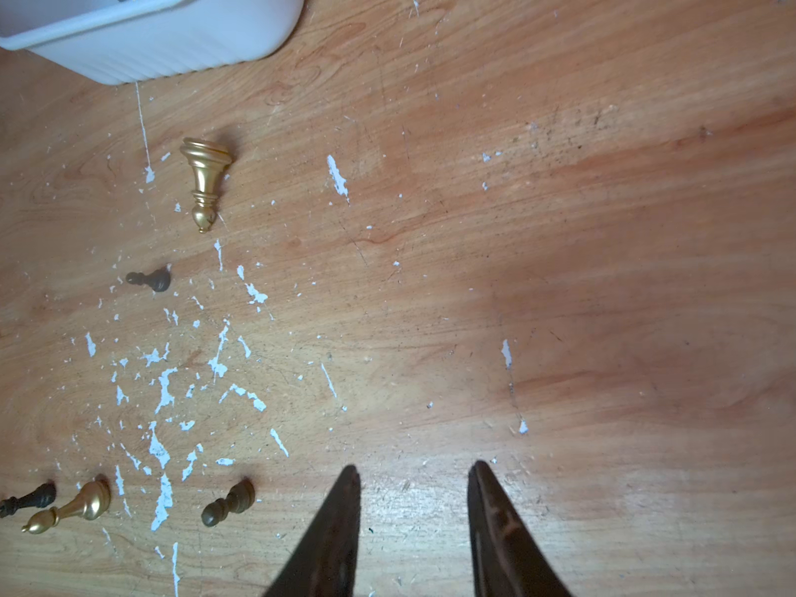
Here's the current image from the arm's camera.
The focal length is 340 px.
gap fingertips the black pawn at x=27, y=500: 369 millimetres.
fingertip-to-gold pawn at x=70, y=508 distance: 304 millimetres.
the storage box at x=156, y=47 left/right of gripper: Left.
Gripper-view vertical move to the storage box at x=156, y=47: Up.
viewer distance to the storage box at x=156, y=47: 218 millimetres.
